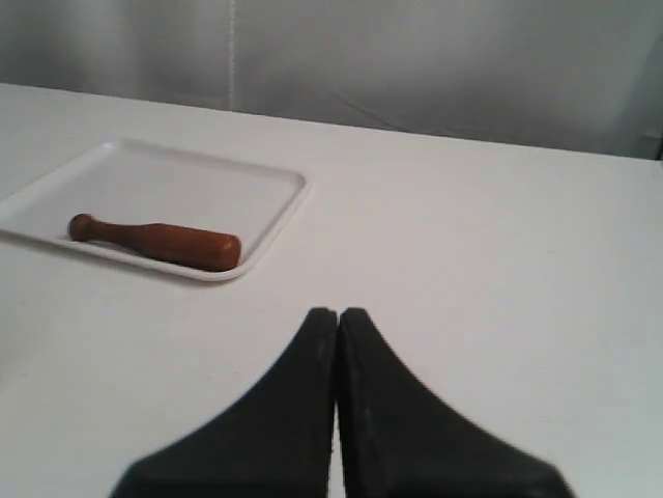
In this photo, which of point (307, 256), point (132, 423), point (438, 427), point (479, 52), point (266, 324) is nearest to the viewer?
point (438, 427)

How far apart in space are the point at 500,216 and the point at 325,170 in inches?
7.88

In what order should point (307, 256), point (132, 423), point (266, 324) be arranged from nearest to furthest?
point (132, 423), point (266, 324), point (307, 256)

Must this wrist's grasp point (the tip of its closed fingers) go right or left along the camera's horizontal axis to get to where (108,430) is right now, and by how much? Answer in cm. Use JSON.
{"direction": "left", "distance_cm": 13.3}

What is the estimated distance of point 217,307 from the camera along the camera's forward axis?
394 millimetres

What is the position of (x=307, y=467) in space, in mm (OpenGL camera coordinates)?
(-2, -25, -55)

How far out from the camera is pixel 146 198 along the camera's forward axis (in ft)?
1.71

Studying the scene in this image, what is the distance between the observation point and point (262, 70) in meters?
0.77

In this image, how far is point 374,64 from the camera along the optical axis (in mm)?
739

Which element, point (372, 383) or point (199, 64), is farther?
point (199, 64)

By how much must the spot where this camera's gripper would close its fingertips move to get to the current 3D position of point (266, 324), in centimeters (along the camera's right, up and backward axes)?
(-4.9, -3.8, -26.2)

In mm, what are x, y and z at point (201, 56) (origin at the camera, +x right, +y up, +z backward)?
(-194, 259, -774)

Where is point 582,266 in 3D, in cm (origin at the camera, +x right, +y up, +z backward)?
(22.9, -3.4, -46.8)

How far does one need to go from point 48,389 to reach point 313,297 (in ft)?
0.63

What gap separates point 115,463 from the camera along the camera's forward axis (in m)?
0.29

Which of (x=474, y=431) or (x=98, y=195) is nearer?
(x=474, y=431)

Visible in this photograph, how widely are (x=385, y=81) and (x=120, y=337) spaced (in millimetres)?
536

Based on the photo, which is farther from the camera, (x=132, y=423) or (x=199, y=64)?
(x=199, y=64)

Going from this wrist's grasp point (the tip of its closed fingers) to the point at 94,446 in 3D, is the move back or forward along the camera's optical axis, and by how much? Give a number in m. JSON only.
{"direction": "forward", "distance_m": 0.175}

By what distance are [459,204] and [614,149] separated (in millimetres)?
350

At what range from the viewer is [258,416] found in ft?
0.23

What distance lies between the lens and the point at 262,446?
0.06 meters

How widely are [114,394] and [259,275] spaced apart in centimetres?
14.5

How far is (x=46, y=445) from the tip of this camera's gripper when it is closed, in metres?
0.26

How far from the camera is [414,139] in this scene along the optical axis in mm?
681

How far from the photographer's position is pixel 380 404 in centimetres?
7.5
